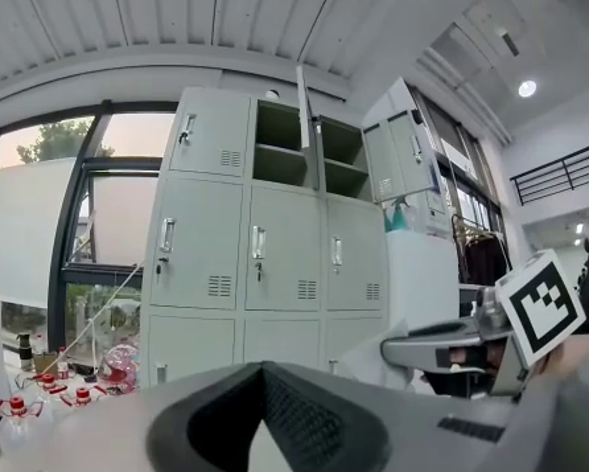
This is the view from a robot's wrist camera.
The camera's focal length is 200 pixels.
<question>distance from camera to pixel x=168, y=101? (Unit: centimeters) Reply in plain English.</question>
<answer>Roughly 147.5cm from the viewpoint.</answer>
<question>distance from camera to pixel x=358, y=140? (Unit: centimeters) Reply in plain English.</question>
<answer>Roughly 106.0cm from the viewpoint.</answer>
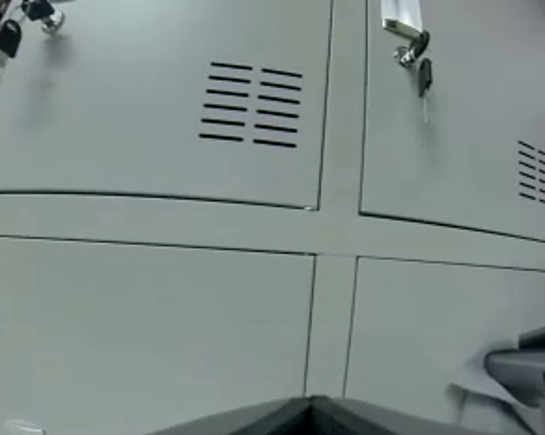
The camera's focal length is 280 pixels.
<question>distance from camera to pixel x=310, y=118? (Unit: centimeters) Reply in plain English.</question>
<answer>Roughly 20.0cm from the viewpoint.</answer>
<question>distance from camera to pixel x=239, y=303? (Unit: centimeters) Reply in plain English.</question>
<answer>Roughly 18.0cm from the viewpoint.</answer>
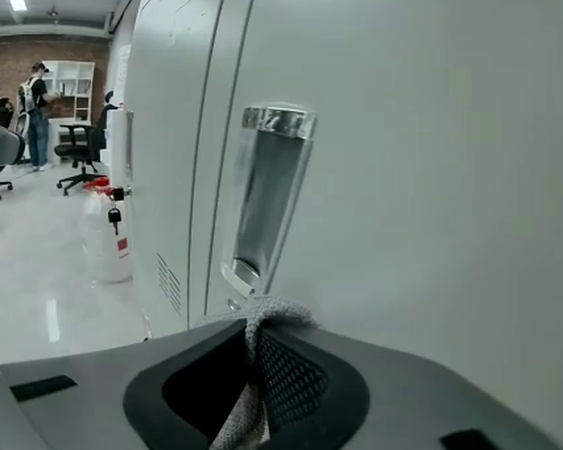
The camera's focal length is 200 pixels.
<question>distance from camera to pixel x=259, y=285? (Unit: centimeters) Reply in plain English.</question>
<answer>Roughly 11.6cm from the viewpoint.</answer>
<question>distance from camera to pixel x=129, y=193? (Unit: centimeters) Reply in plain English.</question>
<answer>Roughly 27.8cm from the viewpoint.</answer>
